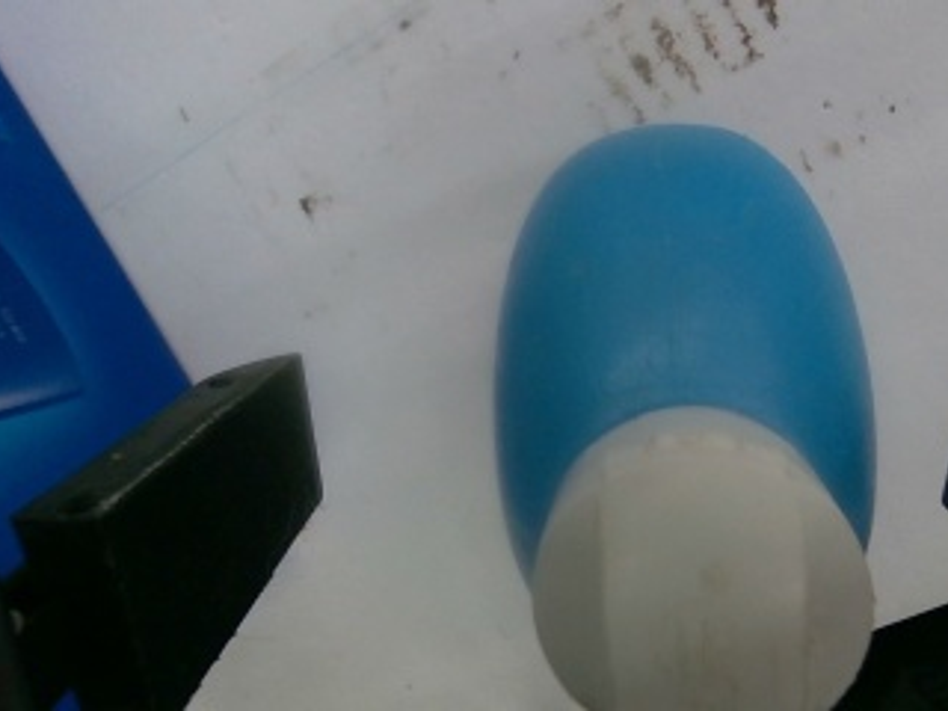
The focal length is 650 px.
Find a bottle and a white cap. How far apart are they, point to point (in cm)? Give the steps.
Bottle: at (685, 434), depth ≈ 6.3 cm
White cap: at (703, 579), depth ≈ 5.7 cm
Difference across the image ≈ 1.2 cm
Depth difference = 6.3 - 5.7 = 0.6 cm
Total distance = √(difference across the image² + depth difference²) = √(1.2² + 0.6²) = 1.3 cm
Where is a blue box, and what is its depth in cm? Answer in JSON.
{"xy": [57, 362], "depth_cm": 21.6}
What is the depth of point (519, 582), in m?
0.28
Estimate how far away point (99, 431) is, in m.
0.22
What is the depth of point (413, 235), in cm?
24.7
